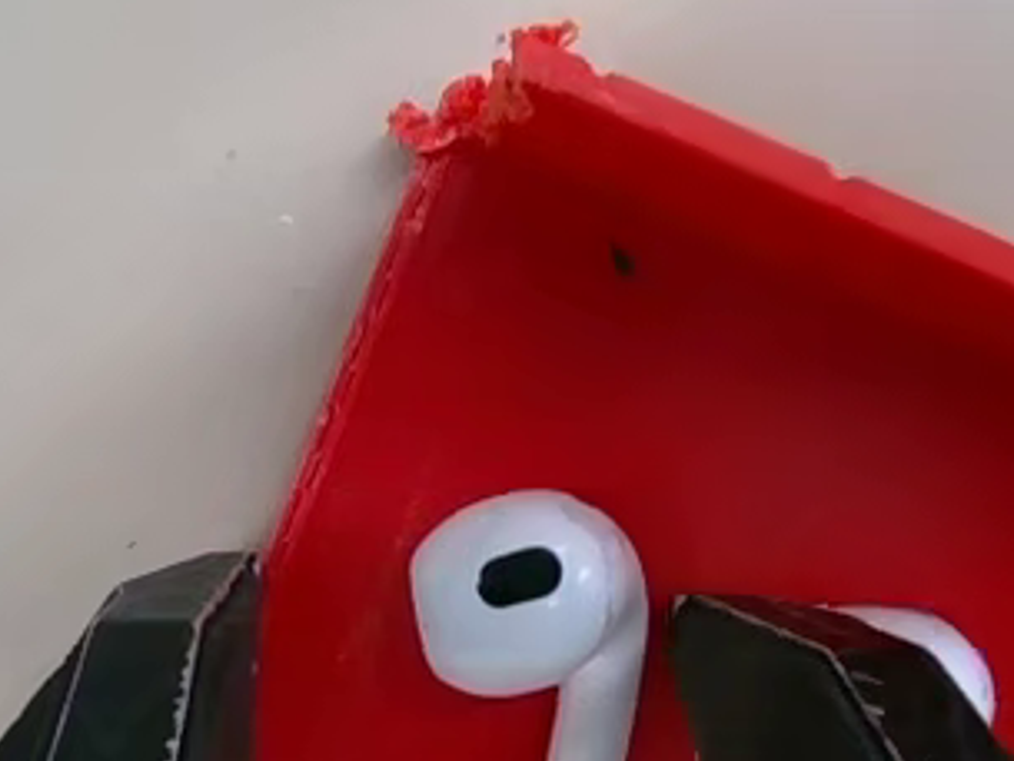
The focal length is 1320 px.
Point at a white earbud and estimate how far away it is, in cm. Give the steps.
Position in the image: (523, 589)
Endpoints: (470, 508), (624, 753)
Span in the image = √((624 - 470)² + (753 - 508)²) = 289 px
Actual span ≈ 2.4 cm
Distance from the camera = focal length · actual span / span in the image = 1320 · 2.4 / 289 = 11.0 cm
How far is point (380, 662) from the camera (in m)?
0.111
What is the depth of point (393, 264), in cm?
10.6
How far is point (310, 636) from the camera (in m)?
0.111
